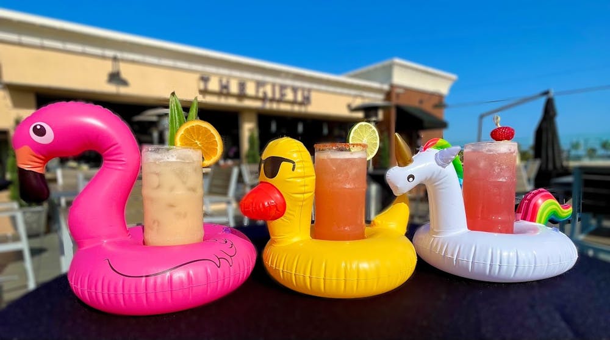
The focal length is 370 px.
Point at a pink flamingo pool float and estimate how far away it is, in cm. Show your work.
Location: (106, 228)
Endpoints: (27, 118), (199, 305)
Size in pixels = sqrt((199 - 27)^2 + (305 - 118)^2) = 254 px
Physical size: about 31.6 cm
Depth = focal length * physical size / size in pixels = 370 * 31.6 / 254 = 46.0 cm
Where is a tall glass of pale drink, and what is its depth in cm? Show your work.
Location: (171, 195)
Endpoints: (170, 146), (174, 244)
Size in pixels = sqrt((174 - 170)^2 + (244 - 146)^2) = 98 px
Physical size: about 12.6 cm
Depth = focal length * physical size / size in pixels = 370 * 12.6 / 98 = 47.6 cm
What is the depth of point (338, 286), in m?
0.452
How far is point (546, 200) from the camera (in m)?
0.609
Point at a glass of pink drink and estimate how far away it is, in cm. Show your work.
Location: (340, 190)
Endpoints: (339, 239), (341, 143)
Size in pixels = sqrt((341 - 339)^2 + (239 - 143)^2) = 96 px
Physical size: about 14.0 cm
Depth = focal length * physical size / size in pixels = 370 * 14.0 / 96 = 54.0 cm
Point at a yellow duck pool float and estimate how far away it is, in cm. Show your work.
Location: (316, 254)
Endpoints: (258, 185), (394, 287)
Size in pixels = sqrt((394 - 258)^2 + (287 - 185)^2) = 170 px
Physical size: about 22.6 cm
Depth = focal length * physical size / size in pixels = 370 * 22.6 / 170 = 49.2 cm
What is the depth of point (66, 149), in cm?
47.4
